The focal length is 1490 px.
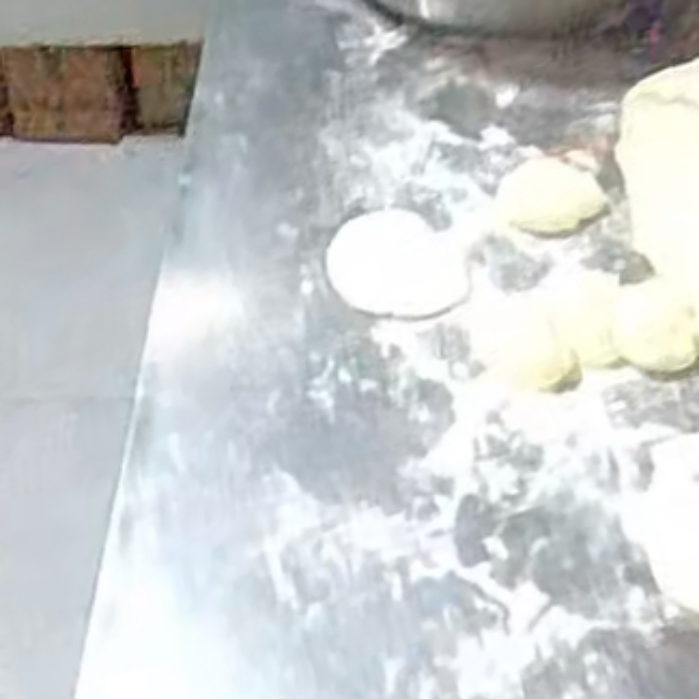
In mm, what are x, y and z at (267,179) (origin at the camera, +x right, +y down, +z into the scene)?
(-46, -95, 829)

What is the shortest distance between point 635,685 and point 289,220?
0.316m

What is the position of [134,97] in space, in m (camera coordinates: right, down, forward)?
(-0.296, -0.347, 2.020)

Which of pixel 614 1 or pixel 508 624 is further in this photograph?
pixel 614 1

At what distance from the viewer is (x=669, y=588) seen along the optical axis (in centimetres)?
62.8

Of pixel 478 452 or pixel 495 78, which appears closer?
pixel 478 452

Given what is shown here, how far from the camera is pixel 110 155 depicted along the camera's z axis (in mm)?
2114

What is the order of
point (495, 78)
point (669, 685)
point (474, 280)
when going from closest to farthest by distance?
point (669, 685) < point (474, 280) < point (495, 78)

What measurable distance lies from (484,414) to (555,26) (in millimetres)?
301

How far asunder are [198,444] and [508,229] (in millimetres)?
208

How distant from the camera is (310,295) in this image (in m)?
0.755

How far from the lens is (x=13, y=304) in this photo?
200.3 cm

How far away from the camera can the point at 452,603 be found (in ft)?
2.057

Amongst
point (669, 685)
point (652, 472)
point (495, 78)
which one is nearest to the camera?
point (669, 685)

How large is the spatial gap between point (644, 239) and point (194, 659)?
0.314m

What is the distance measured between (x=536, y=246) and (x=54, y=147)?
1469mm

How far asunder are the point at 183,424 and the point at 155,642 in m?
0.121

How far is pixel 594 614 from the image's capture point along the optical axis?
62.0 centimetres

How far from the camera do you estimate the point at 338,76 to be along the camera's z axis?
0.882m

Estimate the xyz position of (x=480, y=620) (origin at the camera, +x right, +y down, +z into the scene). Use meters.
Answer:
(0.053, 0.110, 0.621)

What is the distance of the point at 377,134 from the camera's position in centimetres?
84.0

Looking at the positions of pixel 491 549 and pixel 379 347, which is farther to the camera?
pixel 379 347

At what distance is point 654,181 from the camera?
0.775 metres
